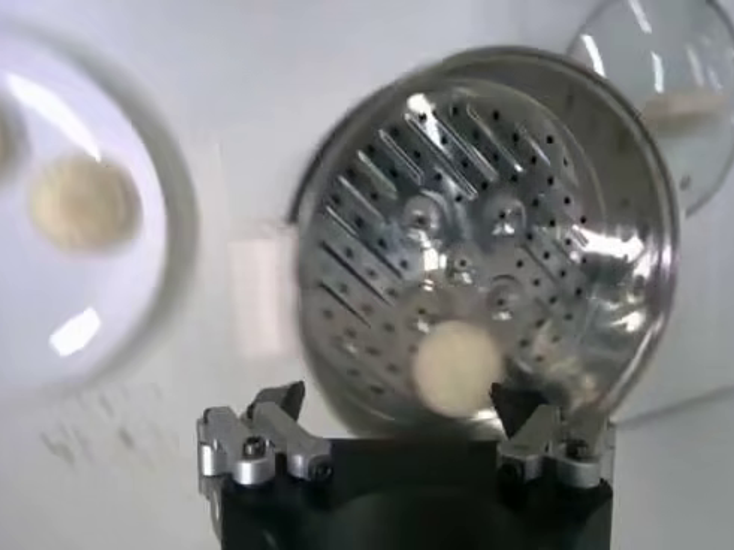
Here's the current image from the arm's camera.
Question: Estimate the distance between the camera and the steamer at (x=610, y=180). I need it in metres. No need to be exact.
Answer: The steamer at (x=610, y=180) sits 0.41 m from the camera.

Question: Estimate the distance between the camera and the spot at (x=371, y=523). I need it in metres. No need to be exact.
Answer: The spot at (x=371, y=523) sits 0.13 m from the camera.

Question: Estimate the distance between the camera and the spot at (x=543, y=66). I need it in metres. No need to be exact.
Answer: The spot at (x=543, y=66) sits 0.35 m from the camera.

Question: Estimate the distance between the camera and the spot at (x=87, y=428). I need it in metres. No need to be exact.
Answer: The spot at (x=87, y=428) sits 0.47 m from the camera.

Question: Estimate the distance between the camera and the spot at (x=660, y=359). I need it in metres. No need to be exact.
Answer: The spot at (x=660, y=359) sits 0.68 m from the camera.

Question: Estimate the distance between the camera and the spot at (x=183, y=328). I need it in metres. No need to be exact.
Answer: The spot at (x=183, y=328) sits 0.48 m from the camera.

